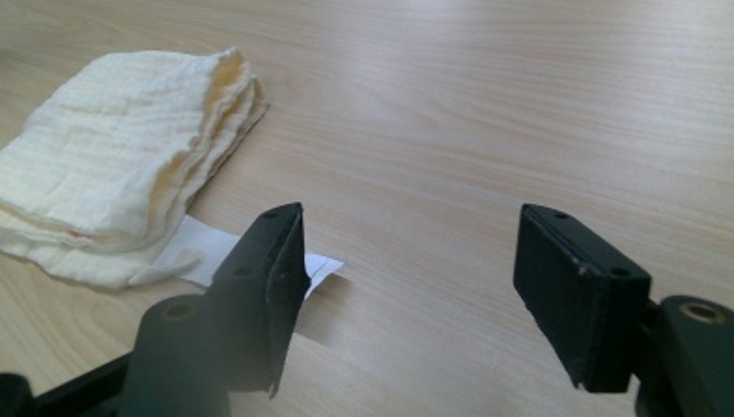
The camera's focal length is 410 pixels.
Operator: Report the depth value at point column 279, row 141. (Unit: metres) Just the number.
Robot: 0.238
Operator: Depth to point column 635, row 227, please. (Unit: metres) Just the number.
Robot: 0.165
Operator: From the camera's point of view, is point column 42, row 68 or point column 421, row 324 farther away?
Robot: point column 42, row 68
Operator: What's the camera depth reading for point column 92, row 40, in metres? Just the number.
Robot: 0.375
Operator: Depth reading at point column 703, row 156, in metres? Just the number.
Robot: 0.183
